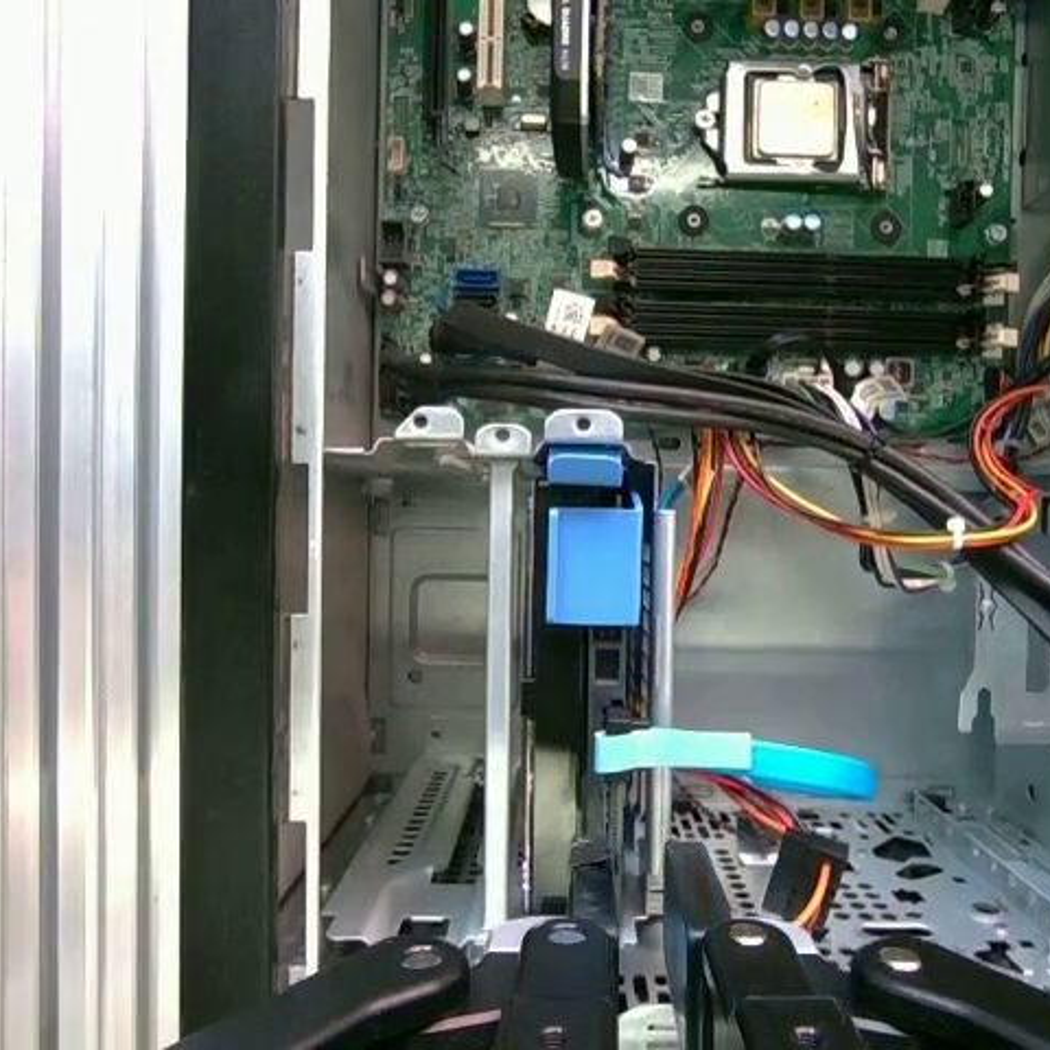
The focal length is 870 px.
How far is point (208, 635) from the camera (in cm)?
17.4
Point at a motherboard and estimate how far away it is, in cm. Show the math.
Location: (766, 180)
Opposite edges: (383, 203), (1009, 217)
Size in the image = √((1009 − 383)² + (217 − 203)²) = 626 px
True size ≈ 24.3 cm
Depth = focal length × true size ÷ size in the image = 870 × 24.3 ÷ 626 = 33.8 cm
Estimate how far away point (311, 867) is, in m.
0.183
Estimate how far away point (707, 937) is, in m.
0.111
